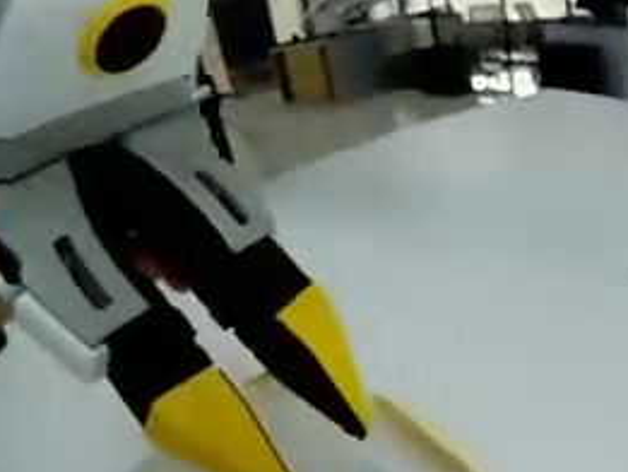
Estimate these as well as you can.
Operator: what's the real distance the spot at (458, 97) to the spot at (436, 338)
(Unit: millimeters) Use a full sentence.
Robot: The Euclidean distance from the spot at (458, 97) to the spot at (436, 338) measures 4424 millimeters.
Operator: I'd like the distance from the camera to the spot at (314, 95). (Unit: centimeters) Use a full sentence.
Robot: The camera is separated from the spot at (314, 95) by 509.3 centimeters.
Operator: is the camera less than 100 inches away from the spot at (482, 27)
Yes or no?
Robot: no
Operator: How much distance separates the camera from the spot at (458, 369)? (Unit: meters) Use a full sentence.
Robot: Along the camera's viewing axis, the spot at (458, 369) is 0.288 meters out.
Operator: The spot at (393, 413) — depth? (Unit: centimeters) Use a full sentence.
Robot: The distance between the lens and the spot at (393, 413) is 26.9 centimeters.
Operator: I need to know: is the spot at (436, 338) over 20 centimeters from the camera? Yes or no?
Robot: yes
